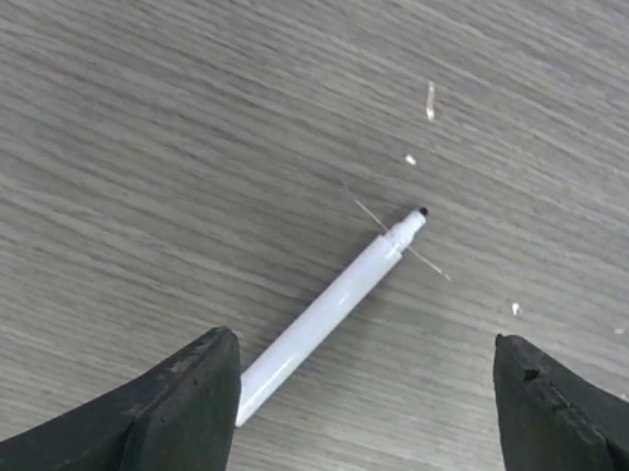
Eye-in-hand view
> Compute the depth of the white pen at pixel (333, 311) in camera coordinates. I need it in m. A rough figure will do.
Approx. 0.18 meters
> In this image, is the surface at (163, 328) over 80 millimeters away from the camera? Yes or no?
Yes
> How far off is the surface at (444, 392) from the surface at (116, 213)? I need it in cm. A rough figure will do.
Approx. 11 centimeters
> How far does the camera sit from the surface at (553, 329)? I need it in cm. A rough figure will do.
Approx. 19 centimeters
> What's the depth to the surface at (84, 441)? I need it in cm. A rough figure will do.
Approx. 8 centimeters
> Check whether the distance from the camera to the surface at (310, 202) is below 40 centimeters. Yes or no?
Yes
